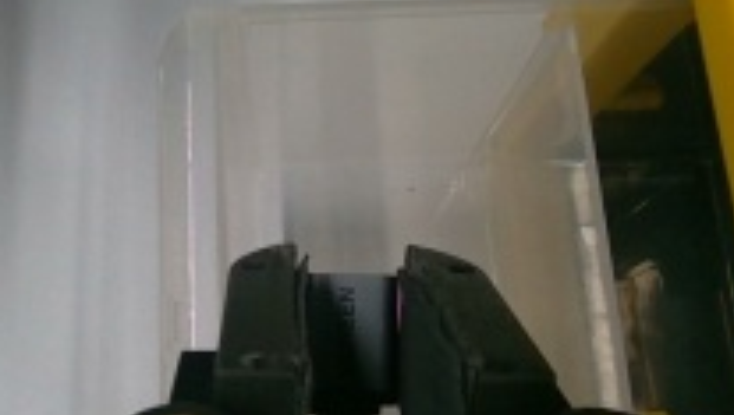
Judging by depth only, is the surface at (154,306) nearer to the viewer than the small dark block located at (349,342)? Nope.
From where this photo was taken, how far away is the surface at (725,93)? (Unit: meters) Around 0.142 m.
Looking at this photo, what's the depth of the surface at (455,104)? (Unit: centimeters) That's 18.3 cm.
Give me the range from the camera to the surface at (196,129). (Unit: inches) Its depth is about 5.4 in.
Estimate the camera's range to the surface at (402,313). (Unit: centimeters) Around 9.7 cm.
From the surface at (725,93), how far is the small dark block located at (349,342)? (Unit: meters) Somewhere around 0.086 m.
